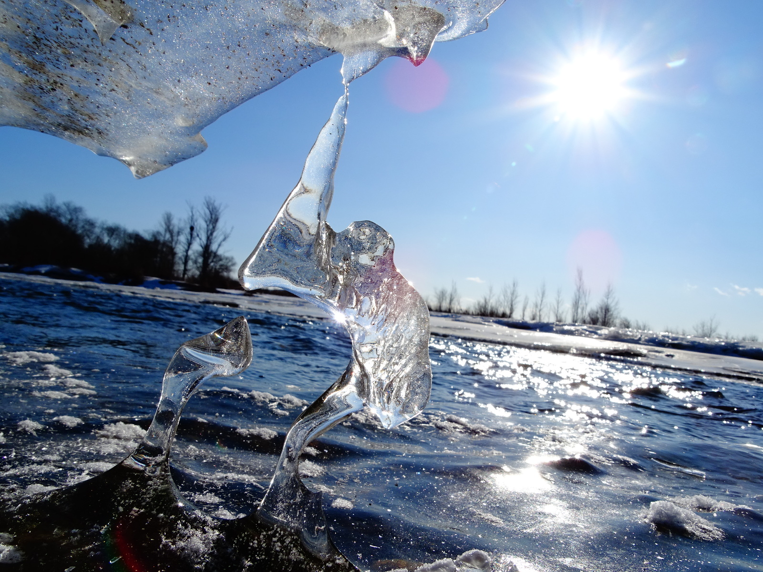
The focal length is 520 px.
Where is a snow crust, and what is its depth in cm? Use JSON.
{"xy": [682, 521], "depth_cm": 78.4}
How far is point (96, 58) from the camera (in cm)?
73.5
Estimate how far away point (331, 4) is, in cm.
66.7
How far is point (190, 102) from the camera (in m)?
0.793
